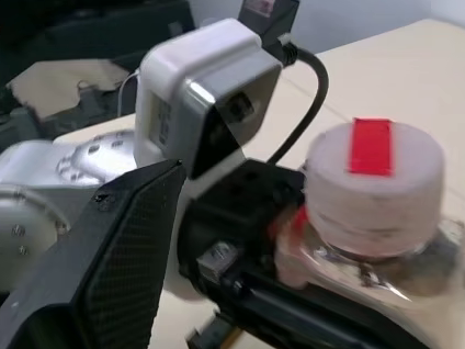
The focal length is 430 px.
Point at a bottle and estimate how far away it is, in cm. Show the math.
Pixel: (372, 240)
Endpoints: (366, 304), (427, 134)
Span in the image = √((427 - 366)² + (304 - 134)²) = 181 px
Actual span ≈ 5.0 cm
Depth = focal length · actual span / span in the image = 430 · 5.0 / 181 = 11.9 cm
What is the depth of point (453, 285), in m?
0.115
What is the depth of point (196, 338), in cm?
13.1
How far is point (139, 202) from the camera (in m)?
0.075
